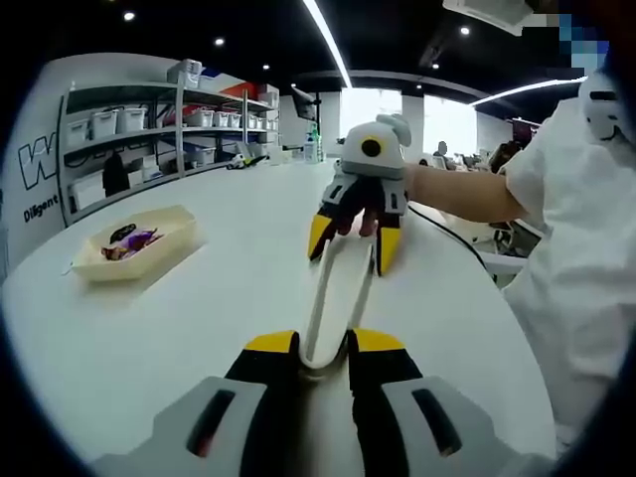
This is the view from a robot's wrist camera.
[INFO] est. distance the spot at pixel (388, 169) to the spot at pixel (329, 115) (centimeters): 562
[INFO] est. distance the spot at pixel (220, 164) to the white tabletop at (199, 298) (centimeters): 305
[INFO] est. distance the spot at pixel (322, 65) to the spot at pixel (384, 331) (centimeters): 500
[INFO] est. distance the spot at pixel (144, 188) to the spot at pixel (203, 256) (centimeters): 219
